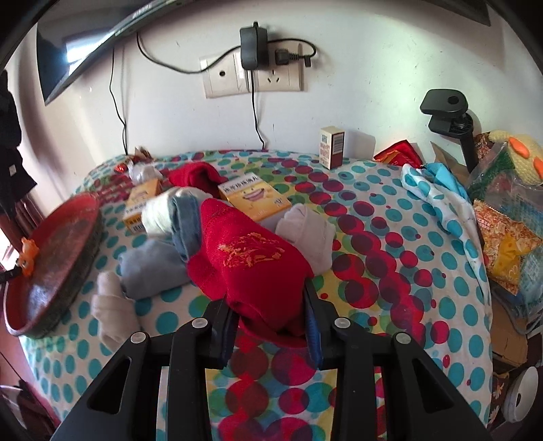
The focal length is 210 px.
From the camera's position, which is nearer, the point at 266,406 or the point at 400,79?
the point at 266,406

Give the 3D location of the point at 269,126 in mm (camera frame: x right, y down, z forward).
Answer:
(-2, -183, 338)

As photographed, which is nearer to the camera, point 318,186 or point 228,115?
point 318,186

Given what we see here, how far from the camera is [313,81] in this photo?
263mm

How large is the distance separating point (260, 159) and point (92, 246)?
0.308m

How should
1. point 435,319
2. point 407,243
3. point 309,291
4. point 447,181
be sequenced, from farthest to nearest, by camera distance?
point 447,181, point 407,243, point 435,319, point 309,291

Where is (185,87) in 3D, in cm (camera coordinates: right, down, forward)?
(-16.1, -27.0, 30.2)

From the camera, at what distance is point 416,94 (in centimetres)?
22.1

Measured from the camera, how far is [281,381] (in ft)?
0.408

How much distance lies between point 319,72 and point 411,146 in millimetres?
192

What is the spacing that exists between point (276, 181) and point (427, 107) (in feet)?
0.854

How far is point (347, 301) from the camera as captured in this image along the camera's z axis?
0.164 meters

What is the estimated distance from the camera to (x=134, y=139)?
40.9 centimetres

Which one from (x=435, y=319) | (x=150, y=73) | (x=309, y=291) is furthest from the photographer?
(x=150, y=73)

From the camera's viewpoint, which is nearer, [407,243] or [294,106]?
[407,243]

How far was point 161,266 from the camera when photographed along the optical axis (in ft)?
0.571

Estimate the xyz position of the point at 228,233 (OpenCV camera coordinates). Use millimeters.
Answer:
(-24, 2, 118)

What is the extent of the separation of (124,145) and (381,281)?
2.020ft

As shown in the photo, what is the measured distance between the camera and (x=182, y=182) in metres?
0.257

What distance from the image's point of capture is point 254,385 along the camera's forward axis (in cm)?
12.3

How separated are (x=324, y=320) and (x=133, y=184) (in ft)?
1.401

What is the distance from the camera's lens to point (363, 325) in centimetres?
14.7

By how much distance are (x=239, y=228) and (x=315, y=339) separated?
7.3 cm
